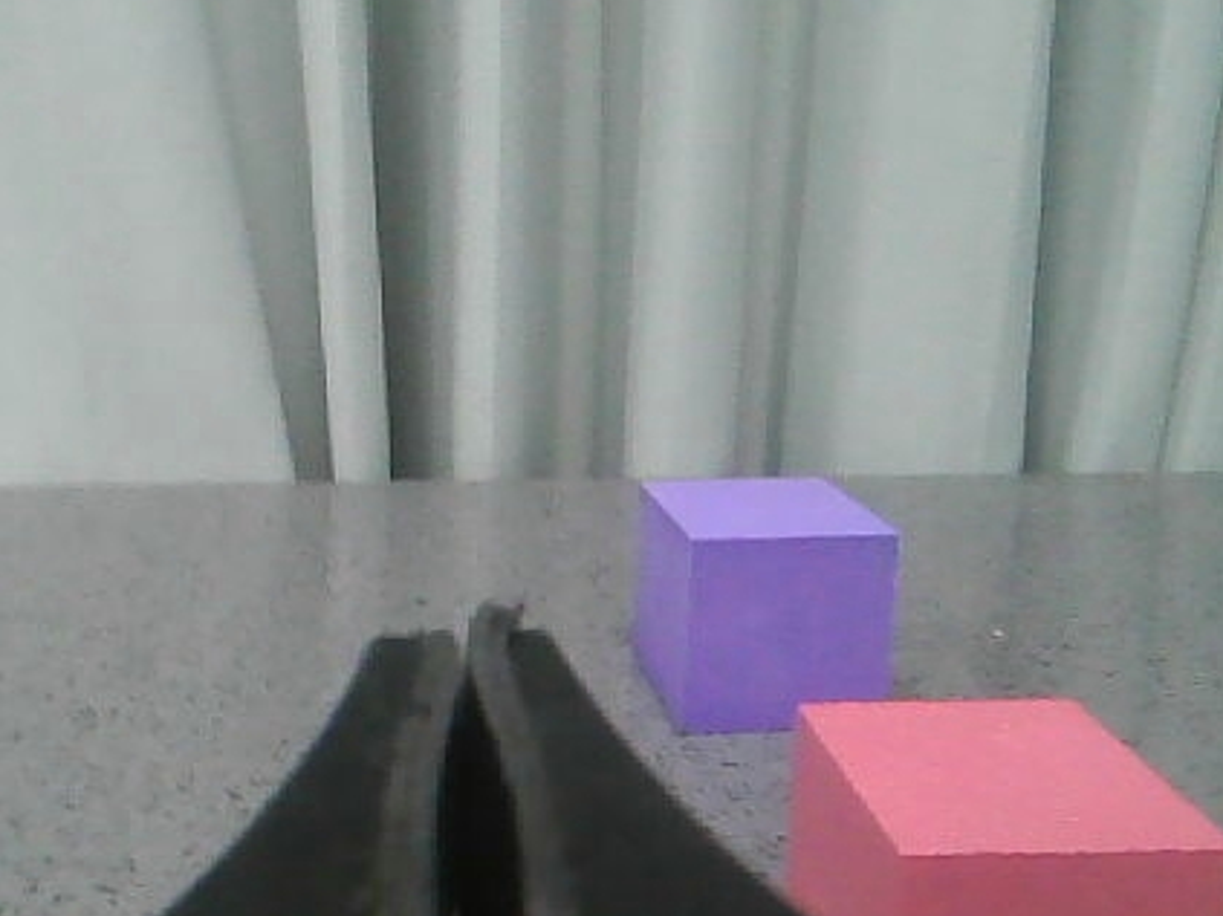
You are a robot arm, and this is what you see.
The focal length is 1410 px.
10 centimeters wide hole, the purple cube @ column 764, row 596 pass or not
yes
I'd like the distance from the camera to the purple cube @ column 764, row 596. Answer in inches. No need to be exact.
approximately 16 inches
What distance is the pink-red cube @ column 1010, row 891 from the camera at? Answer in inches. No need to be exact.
approximately 9 inches
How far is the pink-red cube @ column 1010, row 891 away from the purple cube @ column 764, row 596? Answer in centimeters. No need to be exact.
approximately 16 centimeters
